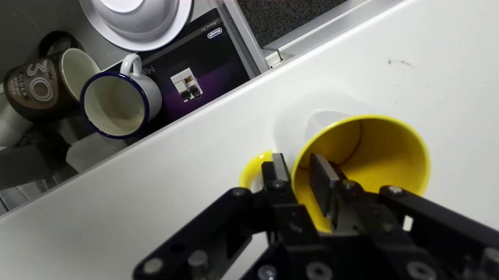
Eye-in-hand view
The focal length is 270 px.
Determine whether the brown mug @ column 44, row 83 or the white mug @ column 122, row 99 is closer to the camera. The nearer to the camera, of the brown mug @ column 44, row 83 and the white mug @ column 122, row 99, is the brown mug.
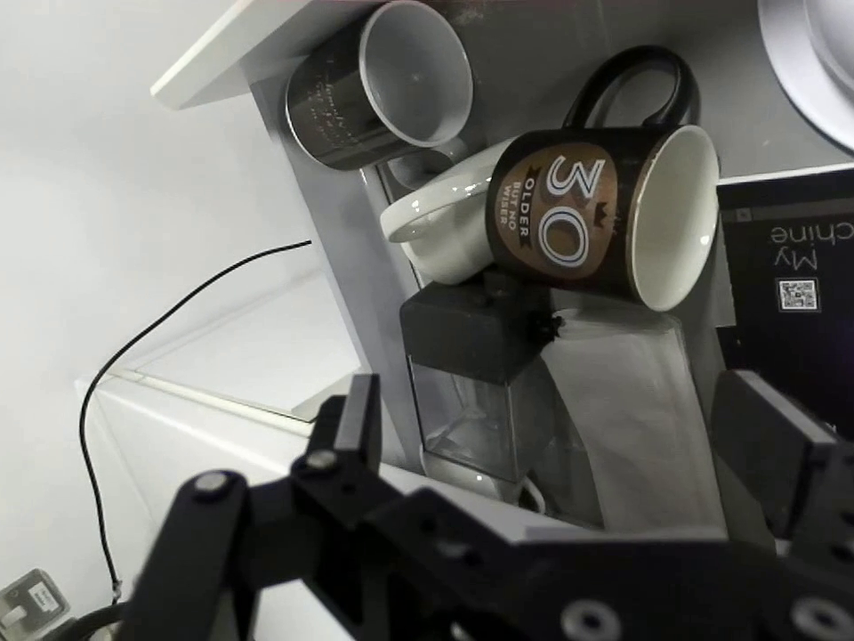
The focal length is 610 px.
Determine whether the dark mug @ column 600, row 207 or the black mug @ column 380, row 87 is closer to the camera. The nearer to the camera, of the dark mug @ column 600, row 207 and the black mug @ column 380, row 87, is the dark mug.
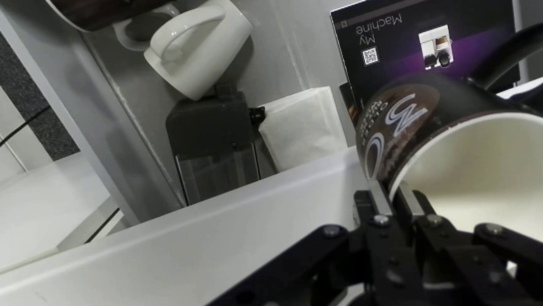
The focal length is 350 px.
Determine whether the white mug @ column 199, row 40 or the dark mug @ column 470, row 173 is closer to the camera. The nearer to the camera, of the white mug @ column 199, row 40 and the dark mug @ column 470, row 173, is the dark mug.
